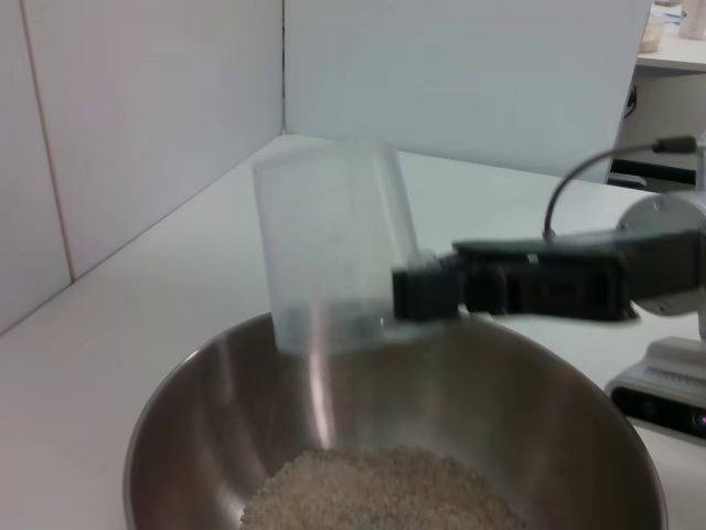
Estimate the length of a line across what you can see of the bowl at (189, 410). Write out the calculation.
Real size ~ 22.1 cm
Edges: (138, 421), (628, 421)
Size in the image = 628 - 138 = 490 px
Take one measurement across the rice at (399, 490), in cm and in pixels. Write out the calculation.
Real size ~ 12.4 cm
Edges: (260, 490), (490, 490)
Size in the image = 490 - 260 = 230 px
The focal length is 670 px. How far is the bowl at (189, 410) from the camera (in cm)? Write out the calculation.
Depth = focal length * real size / size in the image = 670 * 22.1 / 490 = 30.2 cm
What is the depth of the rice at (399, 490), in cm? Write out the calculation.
Depth = focal length * real size / size in the image = 670 * 12.4 / 230 = 36.1 cm
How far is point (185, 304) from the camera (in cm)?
52.2
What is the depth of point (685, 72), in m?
1.42
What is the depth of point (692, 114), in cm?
157.7
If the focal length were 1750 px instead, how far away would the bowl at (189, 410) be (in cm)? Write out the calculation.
Depth = focal length * real size / size in the image = 1750 * 22.1 / 490 = 78.9 cm
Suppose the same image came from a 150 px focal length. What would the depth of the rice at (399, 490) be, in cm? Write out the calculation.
Depth = focal length * real size / size in the image = 150 * 12.4 / 230 = 8.1 cm
